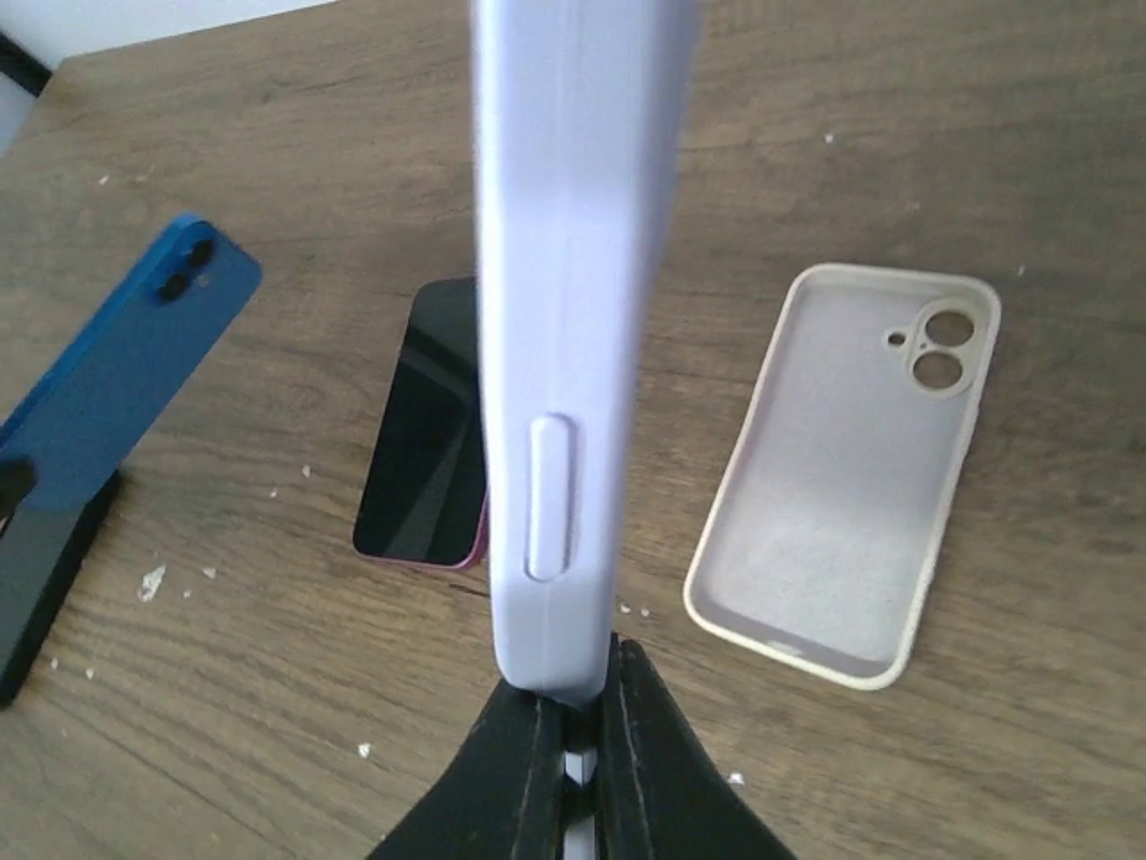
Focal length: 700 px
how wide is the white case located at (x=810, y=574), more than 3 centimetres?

yep

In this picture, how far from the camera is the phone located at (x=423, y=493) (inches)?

12.7 inches

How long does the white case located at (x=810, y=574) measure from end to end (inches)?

6.1 inches

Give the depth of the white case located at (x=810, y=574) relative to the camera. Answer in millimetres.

244 millimetres

